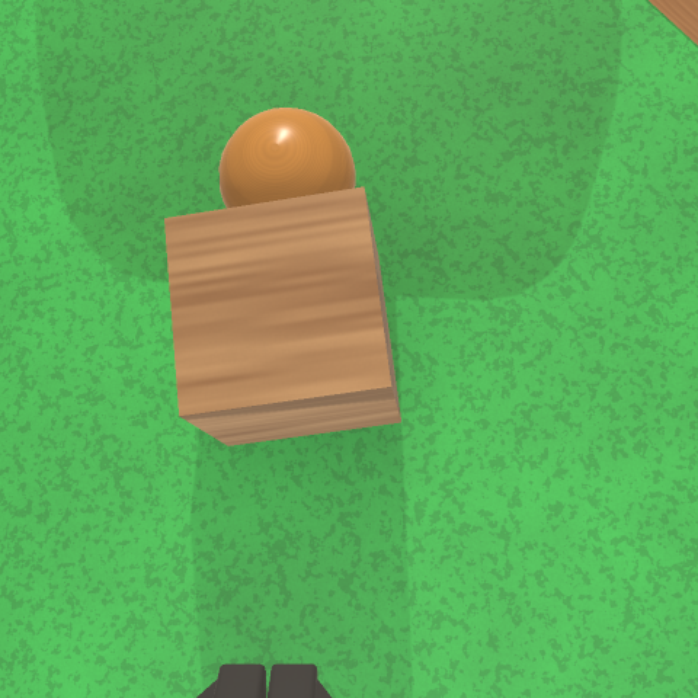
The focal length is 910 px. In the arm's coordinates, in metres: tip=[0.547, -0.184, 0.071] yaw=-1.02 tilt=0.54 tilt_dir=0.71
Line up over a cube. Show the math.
Cube: at (281, 319)
Spot straight below the gripper: (339, 639)
Gap right in the image ≈ -0.008 m
Gap up in the image ≈ 0.077 m
Image right, in the arm's axes = (cos(yaw), sin(yaw)) = (cos(-1.02), sin(-1.02)) = (0.523, -0.852)
Image up, in the arm's axes = (-sin(yaw), cos(yaw)) = (0.852, 0.523)
Move = gap right × image right + gap up × image up = -0.008 × (0.523, -0.852) + 0.077 × (0.852, 0.523) = (0.061, 0.047) m
Goal = tip + move = (0.547, -0.184) + (0.061, 0.047) = (0.608, -0.137) m
Length of the move = √(0.061² + 0.047²) = 0.077 m
Lined up to begin with (within 0.02 m)? 0.077 ≥ 0.02, so no
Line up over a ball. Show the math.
Ball: at (284, 159)
Spot straight below the gripper: (339, 639)
Gap right in the image ≈ -0.010 m
Gap up in the image ≈ 0.126 m
Image right, in the arm's axes = (cos(yaw), sin(yaw)) = (cos(-1.02), sin(-1.02)) = (0.523, -0.852)
Image up, in the arm's axes = (-sin(yaw), cos(yaw)) = (0.852, 0.523)
Move = gap right × image right + gap up × image up = -0.010 × (0.523, -0.852) + 0.126 × (0.852, 0.523) = (0.102, 0.074) m
Goal = tip + move = (0.547, -0.184) + (0.102, 0.074) = (0.649, -0.110) m
Length of the move = √(0.102² + 0.074²) = 0.126 m
Lined up to begin with (within 0.02 m)? 0.126 ≥ 0.02, so no
